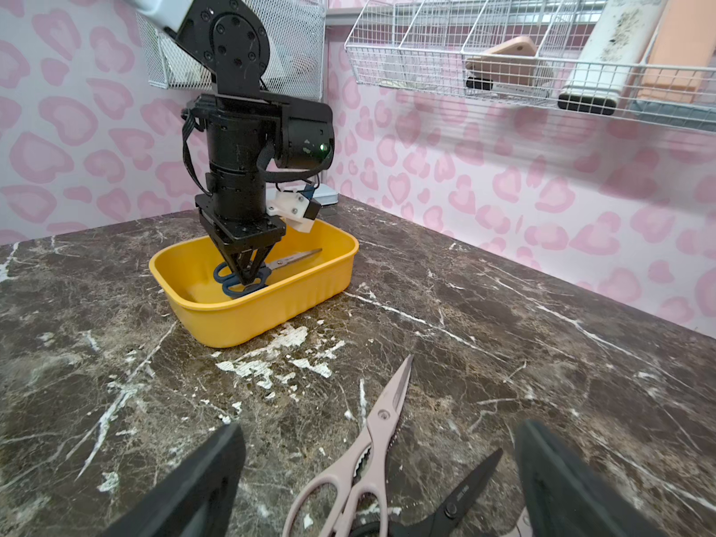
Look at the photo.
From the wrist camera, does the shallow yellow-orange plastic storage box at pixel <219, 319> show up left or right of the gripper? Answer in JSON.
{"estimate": "left"}
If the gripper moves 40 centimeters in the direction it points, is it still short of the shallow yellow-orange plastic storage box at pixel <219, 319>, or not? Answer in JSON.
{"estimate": false}
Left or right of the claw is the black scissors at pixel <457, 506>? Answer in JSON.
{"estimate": "right"}
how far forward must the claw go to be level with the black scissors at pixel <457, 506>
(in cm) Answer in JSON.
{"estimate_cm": 6.4}
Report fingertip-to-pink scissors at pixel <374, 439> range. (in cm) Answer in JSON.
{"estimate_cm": 18.1}
